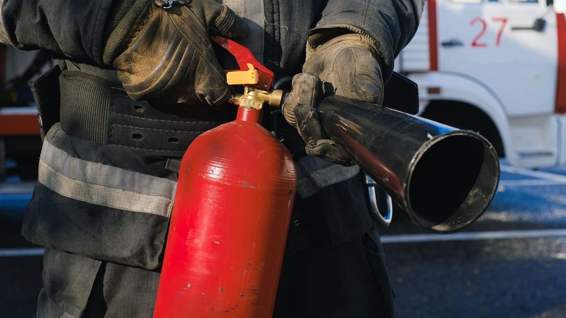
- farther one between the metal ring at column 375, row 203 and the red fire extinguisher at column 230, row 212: the metal ring
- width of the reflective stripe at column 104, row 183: 5cm
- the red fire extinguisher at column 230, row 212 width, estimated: 13cm
